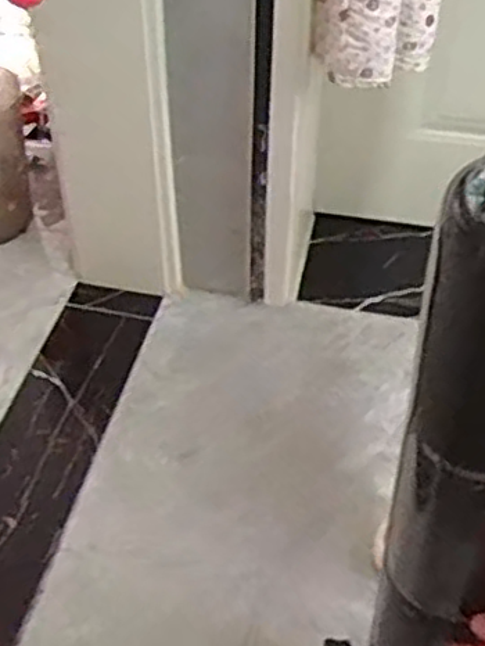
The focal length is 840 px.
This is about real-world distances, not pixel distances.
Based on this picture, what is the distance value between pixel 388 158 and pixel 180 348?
51.4 centimetres

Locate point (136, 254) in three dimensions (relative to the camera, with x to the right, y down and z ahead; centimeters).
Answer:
(-18.3, -11.9, 143.2)

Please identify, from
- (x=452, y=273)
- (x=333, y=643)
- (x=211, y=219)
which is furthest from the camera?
(x=211, y=219)

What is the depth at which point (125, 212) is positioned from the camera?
1.404m

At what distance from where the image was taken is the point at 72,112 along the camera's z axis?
1255mm

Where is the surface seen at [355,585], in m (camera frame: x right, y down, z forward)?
(0.134, 0.311, 1.051)

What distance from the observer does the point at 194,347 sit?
133.7cm

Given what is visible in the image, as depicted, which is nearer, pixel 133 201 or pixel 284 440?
pixel 284 440

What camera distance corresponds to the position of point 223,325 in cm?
136.6

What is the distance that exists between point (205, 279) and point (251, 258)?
0.118m

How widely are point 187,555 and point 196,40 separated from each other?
0.678 m

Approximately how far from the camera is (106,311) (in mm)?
1433

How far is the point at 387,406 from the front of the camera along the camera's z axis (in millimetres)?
1260

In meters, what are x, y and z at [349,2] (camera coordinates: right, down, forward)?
(0.127, -0.376, 0.956)

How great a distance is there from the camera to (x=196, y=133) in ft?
3.966

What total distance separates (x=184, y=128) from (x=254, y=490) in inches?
20.38

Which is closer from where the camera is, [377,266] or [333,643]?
[333,643]

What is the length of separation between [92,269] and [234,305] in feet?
0.815

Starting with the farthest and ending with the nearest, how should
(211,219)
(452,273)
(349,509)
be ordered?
(211,219) → (349,509) → (452,273)

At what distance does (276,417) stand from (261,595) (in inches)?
10.83

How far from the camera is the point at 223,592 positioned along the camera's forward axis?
105.8cm

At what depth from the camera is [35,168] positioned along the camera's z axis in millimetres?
1730
